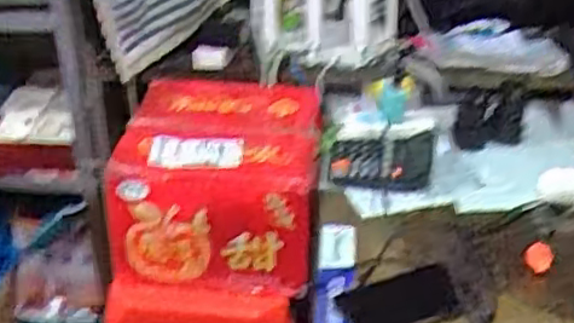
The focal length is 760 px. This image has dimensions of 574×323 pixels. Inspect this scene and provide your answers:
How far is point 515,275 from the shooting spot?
913 millimetres

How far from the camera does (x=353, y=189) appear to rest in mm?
1062

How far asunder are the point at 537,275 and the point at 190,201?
1.495 ft

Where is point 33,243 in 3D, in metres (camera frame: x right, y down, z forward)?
(-0.570, 0.185, 1.660)

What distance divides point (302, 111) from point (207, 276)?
350 millimetres

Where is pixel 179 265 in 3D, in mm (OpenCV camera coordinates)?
(-159, 154, 1111)

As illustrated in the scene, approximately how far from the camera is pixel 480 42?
1.508m

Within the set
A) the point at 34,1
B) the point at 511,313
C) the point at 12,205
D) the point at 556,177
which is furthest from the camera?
the point at 12,205

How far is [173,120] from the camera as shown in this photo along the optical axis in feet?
3.986

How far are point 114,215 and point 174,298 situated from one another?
155 mm

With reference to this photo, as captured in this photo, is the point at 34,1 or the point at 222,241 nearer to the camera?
the point at 222,241

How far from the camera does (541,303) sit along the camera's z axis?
2.939ft

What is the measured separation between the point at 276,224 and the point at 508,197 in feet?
1.041

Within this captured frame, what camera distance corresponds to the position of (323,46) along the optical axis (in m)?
1.492

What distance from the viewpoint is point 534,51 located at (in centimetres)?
146.1

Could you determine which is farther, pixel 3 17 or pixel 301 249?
pixel 3 17

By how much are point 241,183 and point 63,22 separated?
585 millimetres

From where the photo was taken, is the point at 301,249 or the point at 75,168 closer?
the point at 301,249

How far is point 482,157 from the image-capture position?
3.952ft

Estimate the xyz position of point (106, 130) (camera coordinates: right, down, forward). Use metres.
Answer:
(-0.381, -0.067, 1.583)

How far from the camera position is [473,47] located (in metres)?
1.487

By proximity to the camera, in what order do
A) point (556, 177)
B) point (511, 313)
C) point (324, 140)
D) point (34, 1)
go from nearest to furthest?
1. point (511, 313)
2. point (556, 177)
3. point (324, 140)
4. point (34, 1)

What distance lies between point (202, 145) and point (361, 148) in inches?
9.31
